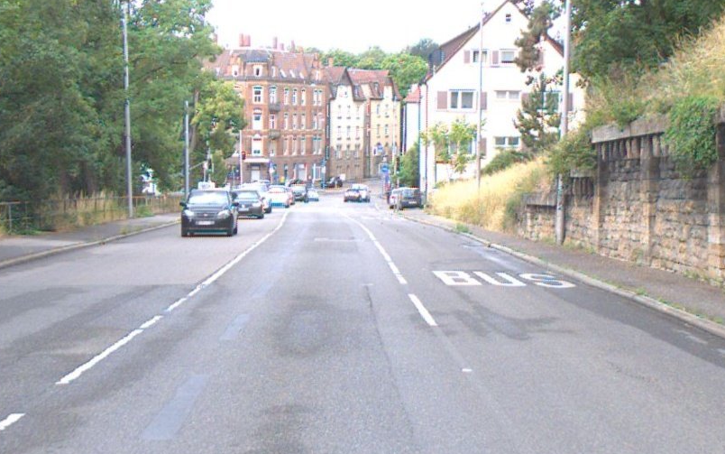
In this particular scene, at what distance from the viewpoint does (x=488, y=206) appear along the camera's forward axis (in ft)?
186

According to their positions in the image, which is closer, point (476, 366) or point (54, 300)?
point (476, 366)

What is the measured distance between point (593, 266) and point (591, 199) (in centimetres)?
768

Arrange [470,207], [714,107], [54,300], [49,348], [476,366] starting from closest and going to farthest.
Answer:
[476,366]
[49,348]
[54,300]
[714,107]
[470,207]

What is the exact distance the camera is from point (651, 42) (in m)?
37.2

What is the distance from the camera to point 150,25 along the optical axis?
72.6 meters

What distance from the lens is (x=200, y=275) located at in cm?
2494

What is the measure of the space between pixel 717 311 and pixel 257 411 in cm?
947

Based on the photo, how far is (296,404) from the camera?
402 inches

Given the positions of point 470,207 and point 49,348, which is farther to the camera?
point 470,207

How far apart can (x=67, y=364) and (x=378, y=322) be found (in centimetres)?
496

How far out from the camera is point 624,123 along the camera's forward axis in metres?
28.4

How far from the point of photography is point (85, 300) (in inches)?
777

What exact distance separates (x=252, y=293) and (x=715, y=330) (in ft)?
22.8

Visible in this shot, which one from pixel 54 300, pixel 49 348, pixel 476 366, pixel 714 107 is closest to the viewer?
pixel 476 366

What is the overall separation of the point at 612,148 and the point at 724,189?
9.18 metres

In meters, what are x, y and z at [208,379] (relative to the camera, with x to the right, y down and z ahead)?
(-1.22, 1.15, 11.58)

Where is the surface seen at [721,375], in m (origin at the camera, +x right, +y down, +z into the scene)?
(3.09, 1.22, 12.52)

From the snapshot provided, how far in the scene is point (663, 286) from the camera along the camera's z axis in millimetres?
21947

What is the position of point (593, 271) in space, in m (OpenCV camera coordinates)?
(4.12, 0.75, 25.91)

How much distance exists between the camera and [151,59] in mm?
76246

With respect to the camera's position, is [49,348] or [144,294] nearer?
[49,348]

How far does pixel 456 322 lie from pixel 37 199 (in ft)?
95.2
